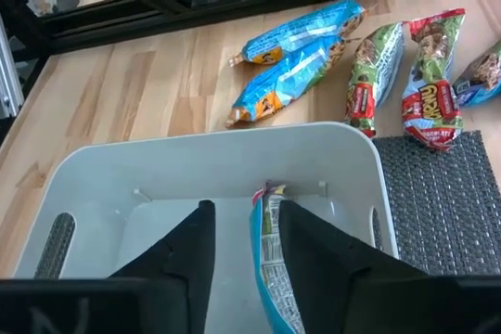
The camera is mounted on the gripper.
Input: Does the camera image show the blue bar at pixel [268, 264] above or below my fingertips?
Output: below
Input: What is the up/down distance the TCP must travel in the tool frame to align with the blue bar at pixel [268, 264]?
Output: down by 0.065 m
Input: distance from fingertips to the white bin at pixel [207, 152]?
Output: 0.086 m
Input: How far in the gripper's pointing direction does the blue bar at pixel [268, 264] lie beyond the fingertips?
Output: 0.055 m
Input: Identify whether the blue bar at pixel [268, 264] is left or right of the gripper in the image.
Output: right
